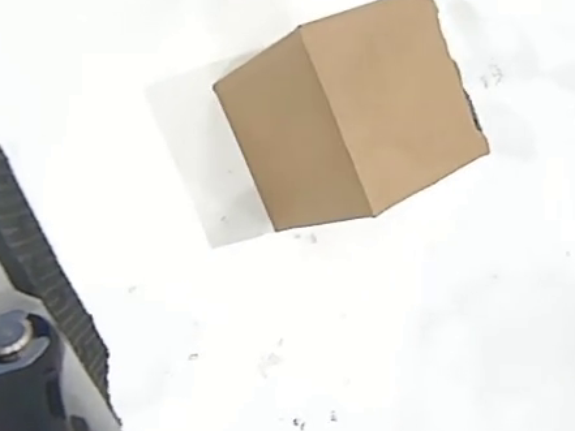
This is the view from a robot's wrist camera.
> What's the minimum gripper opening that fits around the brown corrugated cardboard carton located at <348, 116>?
10.6cm.
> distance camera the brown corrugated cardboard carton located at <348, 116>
24.9cm.
